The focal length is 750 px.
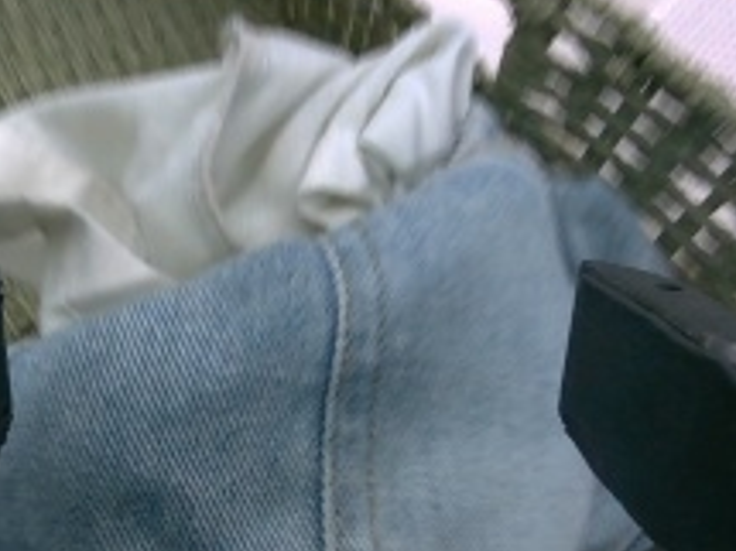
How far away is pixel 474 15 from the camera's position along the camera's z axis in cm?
31.4

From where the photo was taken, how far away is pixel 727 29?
0.332 metres

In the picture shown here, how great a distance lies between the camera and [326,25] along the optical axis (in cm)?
30.5

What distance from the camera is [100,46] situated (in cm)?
31.6

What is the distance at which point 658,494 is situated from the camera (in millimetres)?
88

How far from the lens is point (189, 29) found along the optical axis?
12.84 inches

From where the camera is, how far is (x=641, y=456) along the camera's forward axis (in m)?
0.090

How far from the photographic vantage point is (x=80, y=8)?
323 mm

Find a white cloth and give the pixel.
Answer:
(189,176)
